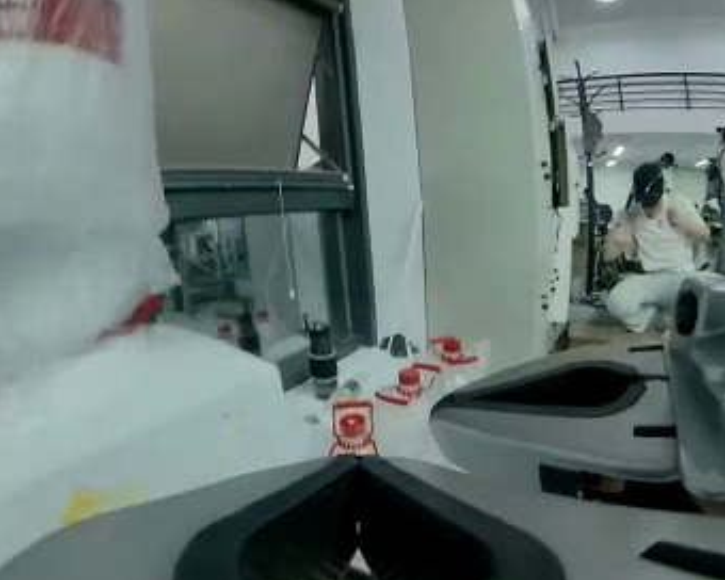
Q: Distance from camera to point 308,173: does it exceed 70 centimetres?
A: Yes.
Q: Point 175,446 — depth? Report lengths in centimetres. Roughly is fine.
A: Relative to the camera, point 175,446 sits at a depth of 17 centimetres.
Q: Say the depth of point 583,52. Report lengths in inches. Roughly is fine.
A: Relative to the camera, point 583,52 sits at a depth of 180 inches.
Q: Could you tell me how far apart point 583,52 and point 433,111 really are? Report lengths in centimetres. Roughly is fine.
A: A straight line from point 583,52 to point 433,111 would be 646 centimetres long.
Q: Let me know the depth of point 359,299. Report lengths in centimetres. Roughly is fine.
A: Point 359,299 is at a depth of 141 centimetres.
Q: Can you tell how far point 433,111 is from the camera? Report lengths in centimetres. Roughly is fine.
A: In this image, the depth of point 433,111 is roughly 107 centimetres.
